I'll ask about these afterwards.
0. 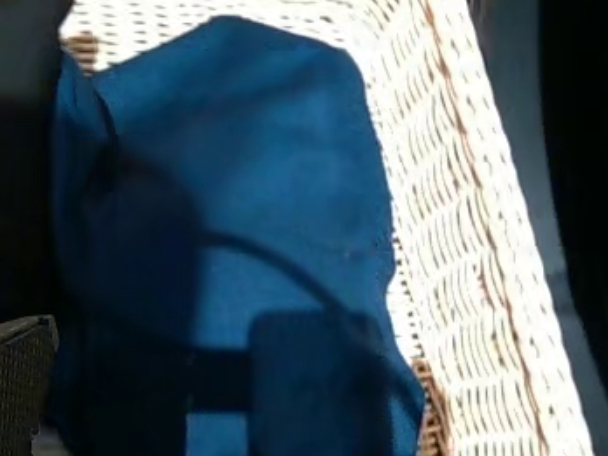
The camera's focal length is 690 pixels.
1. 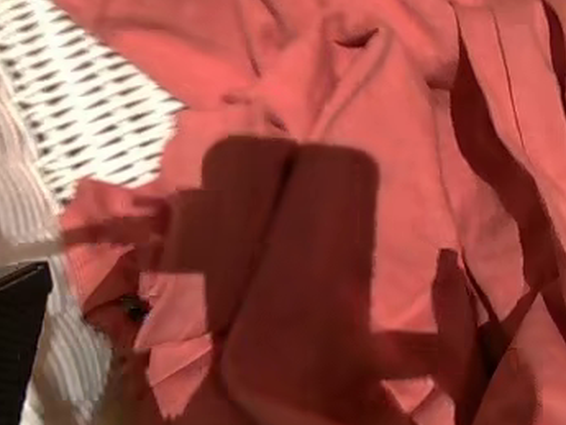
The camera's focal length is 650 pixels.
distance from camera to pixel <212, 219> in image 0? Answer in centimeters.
26.3 centimetres
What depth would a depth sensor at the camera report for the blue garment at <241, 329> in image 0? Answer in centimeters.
24.8 centimetres
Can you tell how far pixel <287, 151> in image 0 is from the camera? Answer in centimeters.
28.2 centimetres
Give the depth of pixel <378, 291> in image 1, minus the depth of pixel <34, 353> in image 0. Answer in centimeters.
8.0 centimetres
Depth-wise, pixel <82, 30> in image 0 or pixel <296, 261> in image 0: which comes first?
pixel <296, 261> in image 0
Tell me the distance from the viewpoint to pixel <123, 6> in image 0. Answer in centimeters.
33.5 centimetres
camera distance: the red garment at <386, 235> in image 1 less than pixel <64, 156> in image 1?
yep
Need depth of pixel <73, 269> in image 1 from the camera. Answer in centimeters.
19.5 centimetres
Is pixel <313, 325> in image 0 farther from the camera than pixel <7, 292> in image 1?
yep
